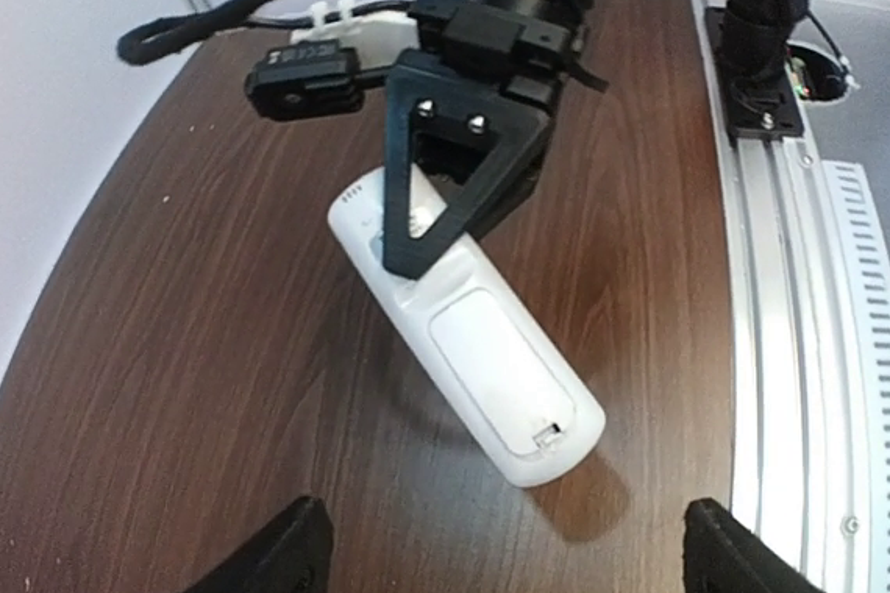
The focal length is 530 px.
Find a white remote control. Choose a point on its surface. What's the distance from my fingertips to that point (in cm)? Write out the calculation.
Where the fingertips would meet: at (506, 529), depth ≈ 9.3 cm
White remote control: at (512, 389), depth ≈ 18.0 cm
Ahead = object depth − fingertip depth = 18.0 − 9.3 = 8.7 cm
Right of the fingertips ≈ 0.3 cm
Down from the fingertips ≈ -0.7 cm
Total distance = √(ahead² + right² + down²) = √(8.7² + 0.3² + (-0.7)²) = 8.7 cm
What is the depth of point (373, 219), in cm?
20.0
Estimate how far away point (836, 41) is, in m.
0.45
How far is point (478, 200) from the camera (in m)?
0.19
